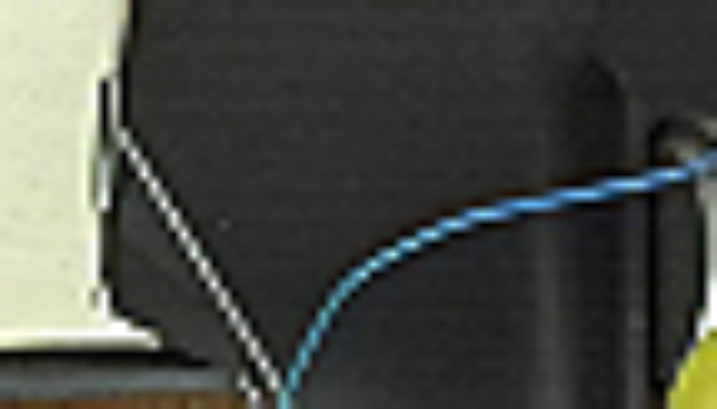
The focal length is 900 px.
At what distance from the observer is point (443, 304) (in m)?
0.39

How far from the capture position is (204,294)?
1.336 ft

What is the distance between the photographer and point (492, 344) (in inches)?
15.43

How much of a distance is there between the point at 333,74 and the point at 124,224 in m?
0.11

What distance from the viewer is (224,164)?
1.328 ft

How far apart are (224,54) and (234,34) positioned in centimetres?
1.1

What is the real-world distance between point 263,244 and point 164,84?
84 mm

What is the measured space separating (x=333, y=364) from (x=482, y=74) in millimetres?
149

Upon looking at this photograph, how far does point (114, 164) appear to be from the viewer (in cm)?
40.4

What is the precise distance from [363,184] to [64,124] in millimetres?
384

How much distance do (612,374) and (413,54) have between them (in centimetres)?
17.1

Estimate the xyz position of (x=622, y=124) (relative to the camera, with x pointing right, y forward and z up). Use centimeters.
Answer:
(11.5, 38.0, 3.5)

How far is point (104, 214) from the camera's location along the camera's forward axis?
42.5cm

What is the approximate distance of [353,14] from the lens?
1.397 ft

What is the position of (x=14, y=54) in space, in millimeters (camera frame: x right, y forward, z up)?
(-255, 718, 113)

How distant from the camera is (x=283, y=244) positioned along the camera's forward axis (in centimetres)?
39.7

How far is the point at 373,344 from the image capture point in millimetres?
389

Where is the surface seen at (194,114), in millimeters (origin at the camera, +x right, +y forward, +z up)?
(-71, 409, 40)
